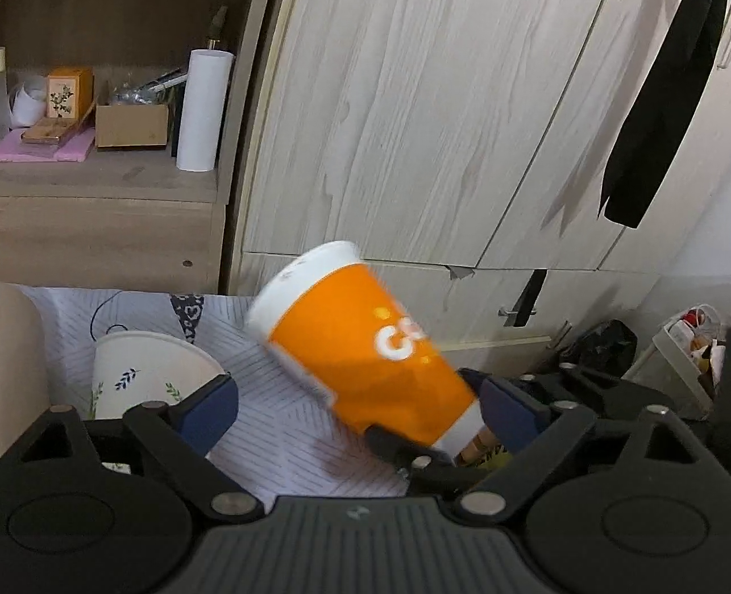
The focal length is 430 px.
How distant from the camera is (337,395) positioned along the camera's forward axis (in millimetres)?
219

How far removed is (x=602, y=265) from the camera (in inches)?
33.60

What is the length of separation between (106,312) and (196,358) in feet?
0.391

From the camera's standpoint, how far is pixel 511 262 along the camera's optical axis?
2.373 feet

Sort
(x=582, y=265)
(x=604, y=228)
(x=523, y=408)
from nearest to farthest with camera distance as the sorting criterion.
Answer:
(x=523, y=408)
(x=604, y=228)
(x=582, y=265)

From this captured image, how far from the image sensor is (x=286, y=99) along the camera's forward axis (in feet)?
1.370

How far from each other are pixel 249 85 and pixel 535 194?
1.490 ft

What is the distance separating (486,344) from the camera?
89.5 centimetres

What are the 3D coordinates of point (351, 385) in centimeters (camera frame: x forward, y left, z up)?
(21.5, 0.7, -4.6)

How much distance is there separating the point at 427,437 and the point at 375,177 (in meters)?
0.387

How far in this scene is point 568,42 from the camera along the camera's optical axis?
0.439m

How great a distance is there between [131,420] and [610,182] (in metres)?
0.643

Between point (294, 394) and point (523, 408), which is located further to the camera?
point (294, 394)

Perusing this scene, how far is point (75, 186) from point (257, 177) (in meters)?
0.266

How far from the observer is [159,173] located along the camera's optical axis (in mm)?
536

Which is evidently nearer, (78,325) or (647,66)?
(78,325)

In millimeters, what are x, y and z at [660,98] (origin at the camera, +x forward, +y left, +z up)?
(421, -401, 263)

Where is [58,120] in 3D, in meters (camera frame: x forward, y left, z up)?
(0.507, 0.495, 0.282)

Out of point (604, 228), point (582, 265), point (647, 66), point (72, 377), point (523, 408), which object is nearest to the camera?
point (523, 408)

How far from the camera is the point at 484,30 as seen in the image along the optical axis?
1.346 feet

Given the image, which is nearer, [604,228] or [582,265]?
[604,228]

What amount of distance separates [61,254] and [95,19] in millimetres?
417

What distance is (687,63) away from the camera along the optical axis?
14.49 inches
